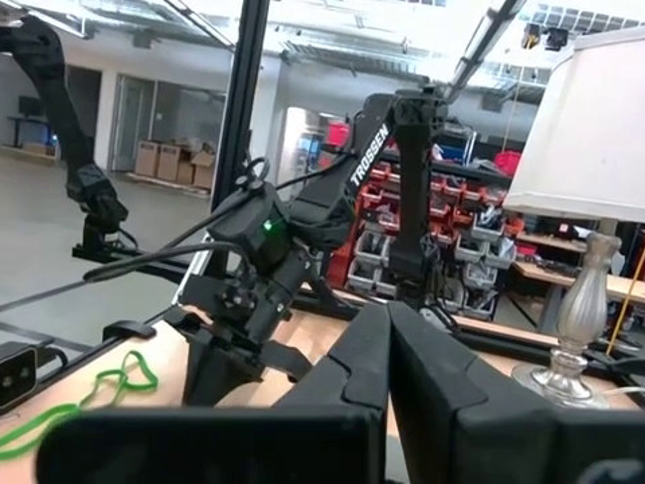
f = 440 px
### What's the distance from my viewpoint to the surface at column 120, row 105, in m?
5.127m

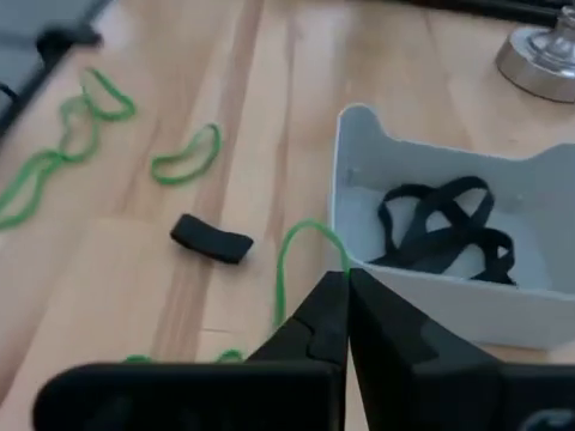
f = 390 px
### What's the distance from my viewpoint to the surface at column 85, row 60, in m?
0.398m

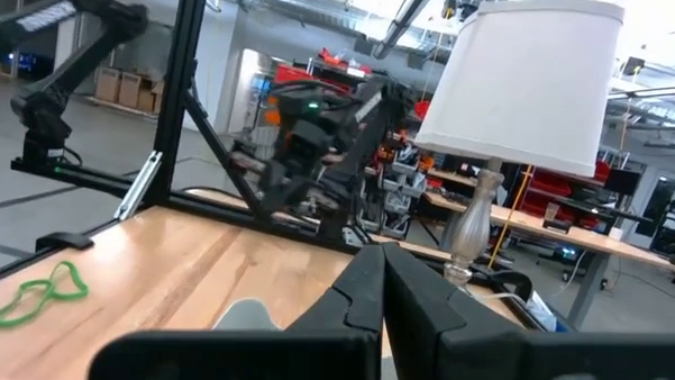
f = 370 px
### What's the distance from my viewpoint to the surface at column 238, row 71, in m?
5.025m

